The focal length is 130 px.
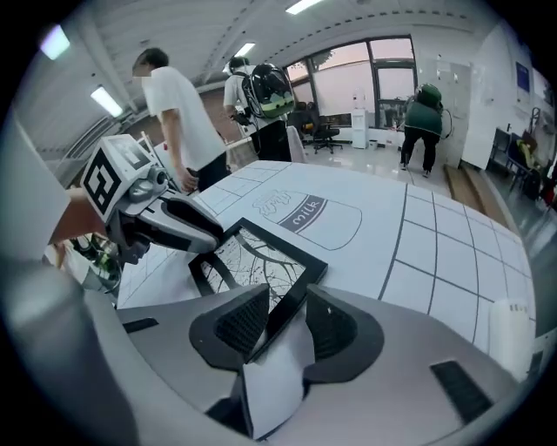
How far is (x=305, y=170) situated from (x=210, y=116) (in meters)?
4.619

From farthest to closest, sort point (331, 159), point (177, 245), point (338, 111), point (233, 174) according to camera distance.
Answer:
1. point (338, 111)
2. point (331, 159)
3. point (233, 174)
4. point (177, 245)

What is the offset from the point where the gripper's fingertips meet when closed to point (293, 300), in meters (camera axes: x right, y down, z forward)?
(0.015, 0.018, 0.004)

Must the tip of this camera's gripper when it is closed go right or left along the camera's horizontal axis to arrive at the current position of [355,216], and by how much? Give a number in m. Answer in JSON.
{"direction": "right", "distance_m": 0.109}

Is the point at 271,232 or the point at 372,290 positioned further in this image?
the point at 271,232

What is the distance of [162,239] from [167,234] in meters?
0.011

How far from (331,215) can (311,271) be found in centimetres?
9.5

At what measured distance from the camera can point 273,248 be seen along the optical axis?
0.162m

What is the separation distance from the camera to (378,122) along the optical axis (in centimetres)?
227.8

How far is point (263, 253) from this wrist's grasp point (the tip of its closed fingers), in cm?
6.1

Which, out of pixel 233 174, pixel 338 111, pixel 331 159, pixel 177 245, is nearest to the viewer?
pixel 177 245

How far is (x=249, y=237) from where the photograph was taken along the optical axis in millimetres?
186

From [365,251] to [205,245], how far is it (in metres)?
0.192

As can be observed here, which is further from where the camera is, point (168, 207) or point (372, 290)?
point (168, 207)

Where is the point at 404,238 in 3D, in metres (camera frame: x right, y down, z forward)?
(0.151, 0.020, 0.132)

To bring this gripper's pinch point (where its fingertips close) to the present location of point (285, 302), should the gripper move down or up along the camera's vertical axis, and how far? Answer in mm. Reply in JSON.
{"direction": "down", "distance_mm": 21}

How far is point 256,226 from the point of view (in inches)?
7.68

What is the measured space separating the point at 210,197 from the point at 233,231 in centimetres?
22.5

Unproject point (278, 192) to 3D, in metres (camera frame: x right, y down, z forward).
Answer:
(-0.012, -0.061, 0.269)

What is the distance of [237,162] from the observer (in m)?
1.181

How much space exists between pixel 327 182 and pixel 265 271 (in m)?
0.207

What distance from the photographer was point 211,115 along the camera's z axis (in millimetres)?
2996

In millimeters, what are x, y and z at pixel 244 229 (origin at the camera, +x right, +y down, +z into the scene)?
(-63, 11, 199)

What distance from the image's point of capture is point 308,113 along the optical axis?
249.5cm

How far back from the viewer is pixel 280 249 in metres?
0.156

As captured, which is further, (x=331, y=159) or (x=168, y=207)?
(x=331, y=159)

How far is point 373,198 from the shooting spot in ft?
0.642
